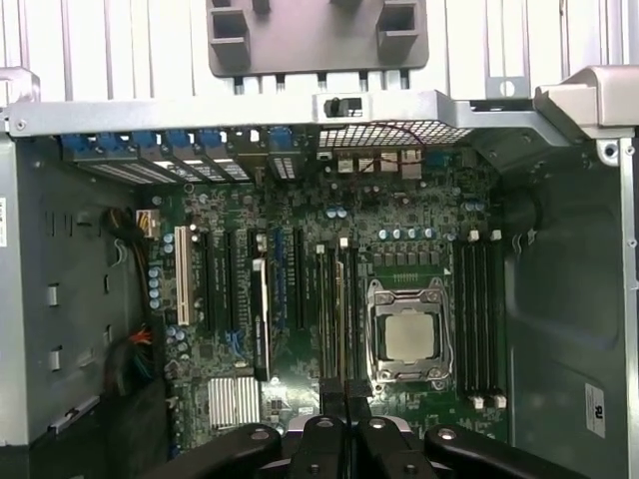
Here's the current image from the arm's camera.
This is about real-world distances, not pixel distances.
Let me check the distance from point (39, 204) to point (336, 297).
roughly 23.0 centimetres
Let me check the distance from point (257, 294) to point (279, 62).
roughly 22.2 centimetres
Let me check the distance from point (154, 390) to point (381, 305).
roughly 20.0 centimetres
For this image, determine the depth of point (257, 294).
Roughly 28.9 centimetres.
